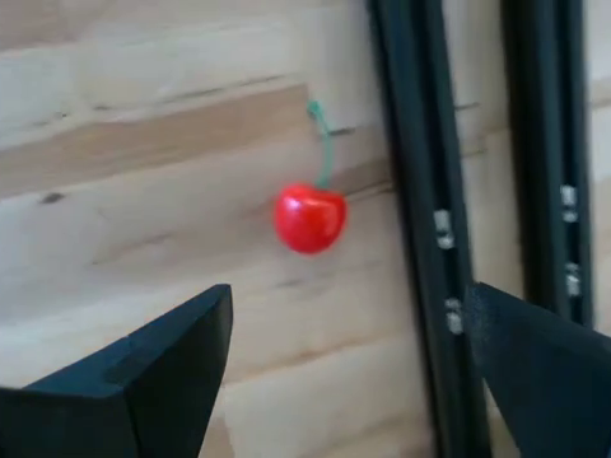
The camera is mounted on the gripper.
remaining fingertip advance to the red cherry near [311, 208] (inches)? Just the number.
2

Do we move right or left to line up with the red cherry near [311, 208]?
left

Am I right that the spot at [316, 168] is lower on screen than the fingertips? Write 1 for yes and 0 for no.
0

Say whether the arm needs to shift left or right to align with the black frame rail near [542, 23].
right

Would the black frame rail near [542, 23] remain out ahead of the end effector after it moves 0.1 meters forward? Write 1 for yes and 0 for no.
0

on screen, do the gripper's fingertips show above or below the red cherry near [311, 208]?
below

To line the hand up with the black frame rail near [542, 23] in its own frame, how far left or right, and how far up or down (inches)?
right: 3 / up: 3

